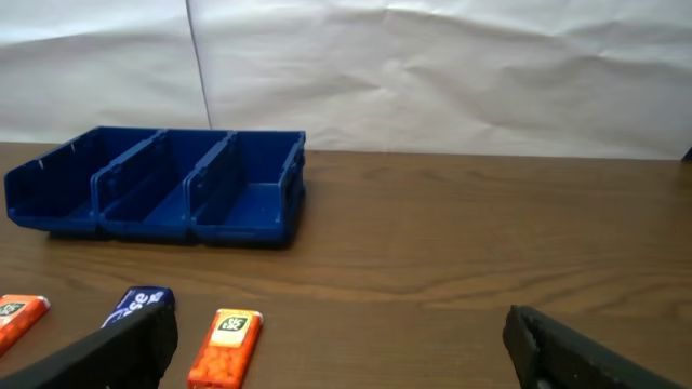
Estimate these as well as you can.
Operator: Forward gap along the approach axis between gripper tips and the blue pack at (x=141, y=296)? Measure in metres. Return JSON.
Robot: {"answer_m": 0.145}
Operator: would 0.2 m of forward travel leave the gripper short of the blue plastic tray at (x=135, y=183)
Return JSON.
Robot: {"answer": true}
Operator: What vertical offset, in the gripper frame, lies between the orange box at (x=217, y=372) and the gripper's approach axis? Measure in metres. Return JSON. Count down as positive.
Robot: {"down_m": 0.150}
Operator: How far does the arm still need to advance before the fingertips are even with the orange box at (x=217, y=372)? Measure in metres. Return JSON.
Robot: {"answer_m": 0.084}
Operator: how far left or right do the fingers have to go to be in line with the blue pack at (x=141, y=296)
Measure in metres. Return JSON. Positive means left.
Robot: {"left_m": 0.174}
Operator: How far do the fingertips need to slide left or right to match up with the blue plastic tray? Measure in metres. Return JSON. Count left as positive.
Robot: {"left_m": 0.249}
